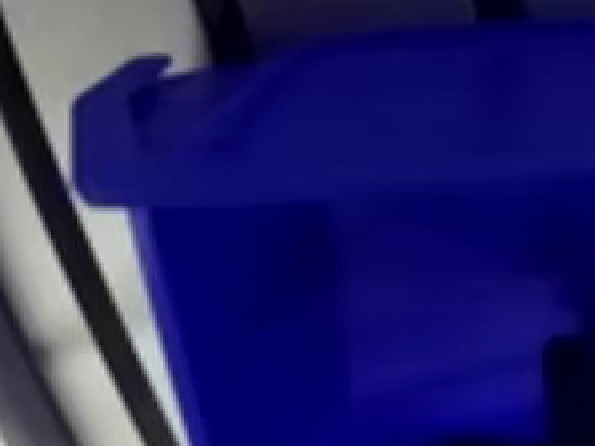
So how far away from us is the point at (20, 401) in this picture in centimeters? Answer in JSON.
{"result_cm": 23.3}
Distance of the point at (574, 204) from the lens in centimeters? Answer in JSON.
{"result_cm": 18.3}
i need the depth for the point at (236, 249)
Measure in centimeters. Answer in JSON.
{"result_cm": 18.1}
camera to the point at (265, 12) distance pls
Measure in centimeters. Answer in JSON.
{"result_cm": 18.5}
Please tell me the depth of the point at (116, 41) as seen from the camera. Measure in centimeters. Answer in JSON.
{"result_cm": 19.5}
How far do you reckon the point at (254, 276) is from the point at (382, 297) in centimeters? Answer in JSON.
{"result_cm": 2.9}
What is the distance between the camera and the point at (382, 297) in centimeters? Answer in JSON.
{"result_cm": 20.1}
